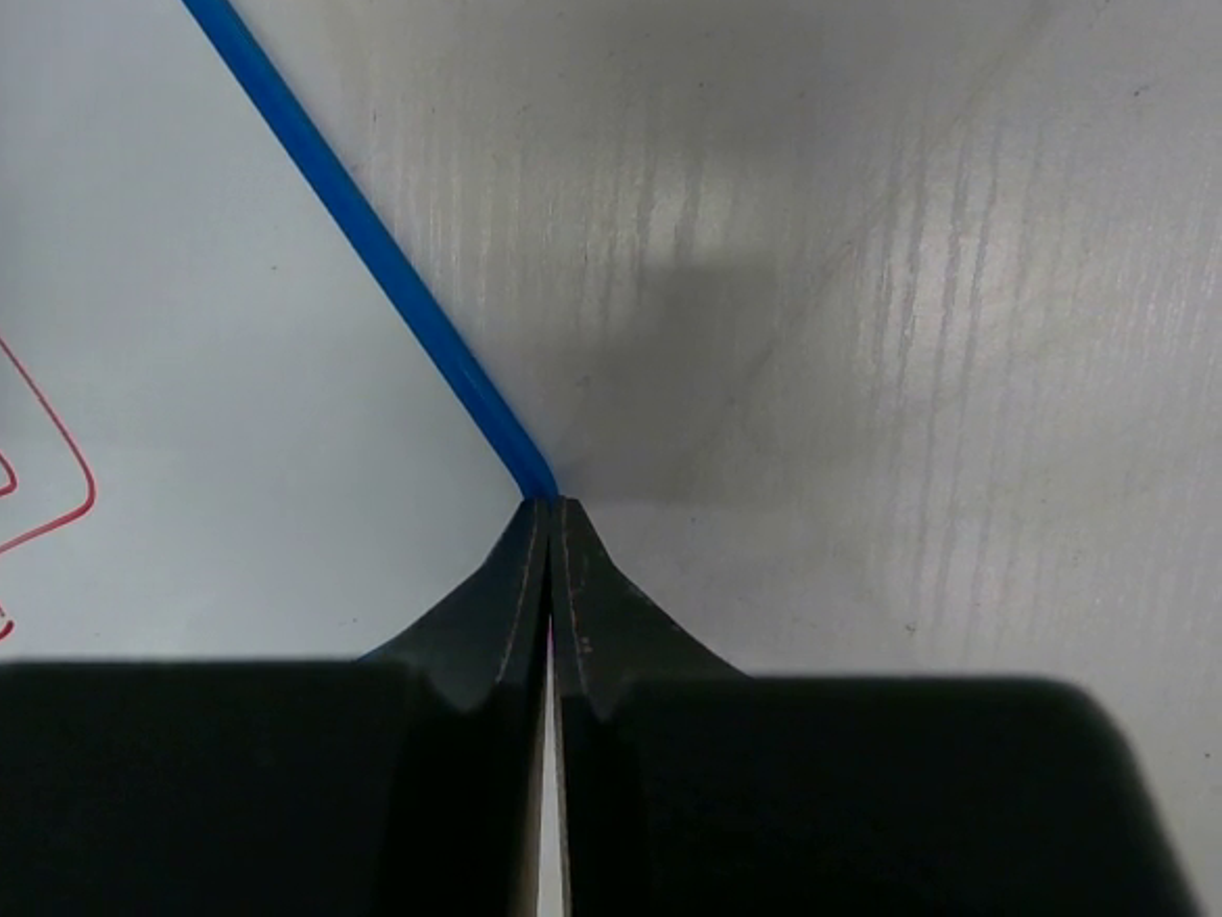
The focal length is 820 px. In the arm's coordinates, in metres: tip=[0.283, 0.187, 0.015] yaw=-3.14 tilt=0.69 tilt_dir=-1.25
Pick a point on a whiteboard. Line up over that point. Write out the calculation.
Whiteboard: at (203, 456)
Spot straight below the gripper: (559, 509)
Gap right in the image ≈ -0.078 m
Gap up in the image ≈ 0.005 m
Image right, in the arm's axes = (cos(yaw), sin(yaw)) = (cos(-3.14), sin(-3.14)) = (-1.000, -0.002)
Image up, in the arm's axes = (-sin(yaw), cos(yaw)) = (0.002, -1.000)
Move = gap right × image right + gap up × image up = -0.078 × (-1.000, -0.002) + 0.005 × (0.002, -1.000) = (0.078, -0.005) m
Goal = tip + move = (0.283, 0.187) + (0.078, -0.005) = (0.361, 0.182) m
Distance to move = √(0.078² + (-0.005)²) = 0.078 m
Lined up to begin with (within 0.02 m)? 0.078 ≥ 0.02, so no
